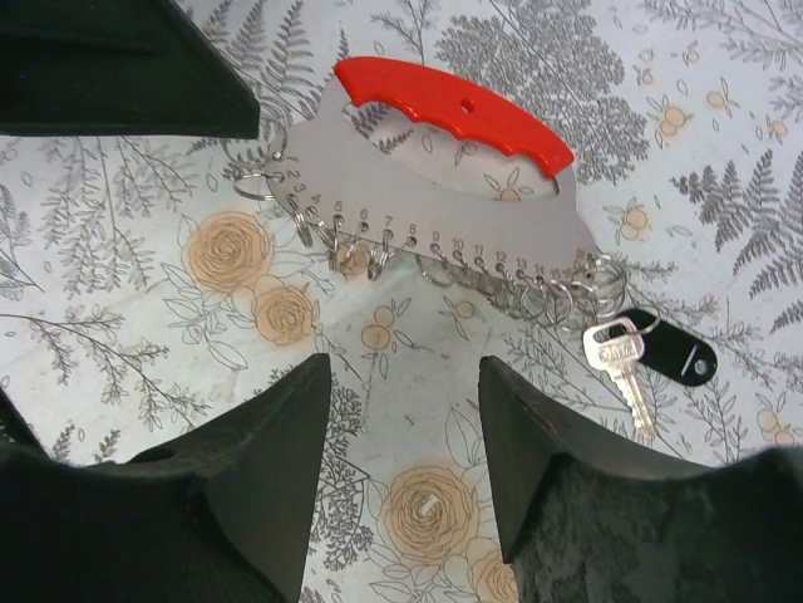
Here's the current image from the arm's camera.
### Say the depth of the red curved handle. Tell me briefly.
From the viewpoint of this photo, the red curved handle is 21.1 centimeters away.

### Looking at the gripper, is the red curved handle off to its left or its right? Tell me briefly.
Relative to my fingers, the red curved handle is on my right.

